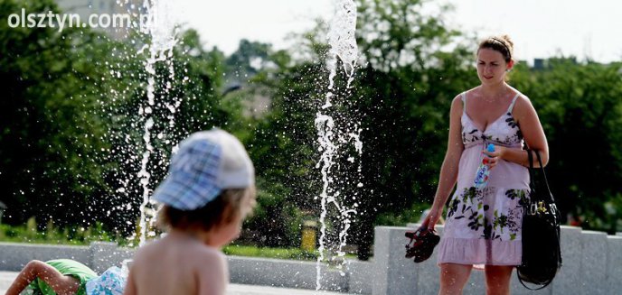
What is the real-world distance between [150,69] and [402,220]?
547 cm

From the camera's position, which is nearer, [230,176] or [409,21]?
[230,176]

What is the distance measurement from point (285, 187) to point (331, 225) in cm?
216

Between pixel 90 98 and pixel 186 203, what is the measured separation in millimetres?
29774

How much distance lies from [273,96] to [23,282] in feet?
84.2

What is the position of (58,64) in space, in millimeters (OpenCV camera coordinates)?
(-4818, -1586, 33564)

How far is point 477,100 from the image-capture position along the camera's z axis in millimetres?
7421

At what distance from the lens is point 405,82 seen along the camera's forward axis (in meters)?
35.6

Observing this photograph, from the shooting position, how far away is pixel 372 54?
3602cm

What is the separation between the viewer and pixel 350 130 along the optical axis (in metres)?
32.0

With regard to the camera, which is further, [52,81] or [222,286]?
[52,81]

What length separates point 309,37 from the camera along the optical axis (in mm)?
34705

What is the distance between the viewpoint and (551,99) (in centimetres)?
4145

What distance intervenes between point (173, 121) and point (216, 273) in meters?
34.5

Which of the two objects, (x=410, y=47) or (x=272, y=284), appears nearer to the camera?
(x=272, y=284)

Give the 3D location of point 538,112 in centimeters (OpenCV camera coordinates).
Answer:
(528, -82, 4089)

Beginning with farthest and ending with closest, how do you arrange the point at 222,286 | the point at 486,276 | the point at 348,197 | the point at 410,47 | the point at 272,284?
1. the point at 410,47
2. the point at 348,197
3. the point at 272,284
4. the point at 486,276
5. the point at 222,286

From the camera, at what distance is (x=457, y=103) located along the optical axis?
7.52m

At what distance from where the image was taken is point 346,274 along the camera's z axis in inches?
731

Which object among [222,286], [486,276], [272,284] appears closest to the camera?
[222,286]

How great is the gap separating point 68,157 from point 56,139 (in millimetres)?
550

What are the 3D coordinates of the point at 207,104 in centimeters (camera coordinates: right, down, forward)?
(-229, -96, 3901)

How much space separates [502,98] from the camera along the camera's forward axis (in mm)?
7320
